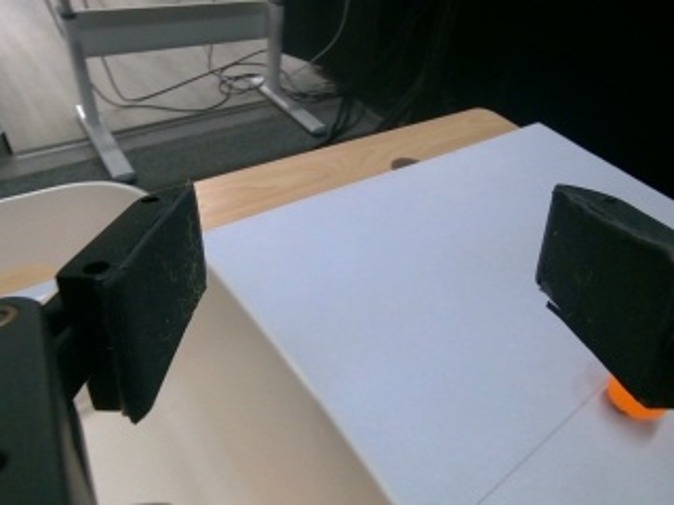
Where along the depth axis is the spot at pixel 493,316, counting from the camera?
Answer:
388 mm.
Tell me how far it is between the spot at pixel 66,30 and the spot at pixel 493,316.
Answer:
1646 mm.
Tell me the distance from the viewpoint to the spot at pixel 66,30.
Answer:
1455 mm.
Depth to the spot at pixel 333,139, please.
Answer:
1903 mm.
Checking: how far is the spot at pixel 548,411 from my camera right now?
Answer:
327 mm.
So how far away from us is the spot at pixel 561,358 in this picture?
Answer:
364 mm.
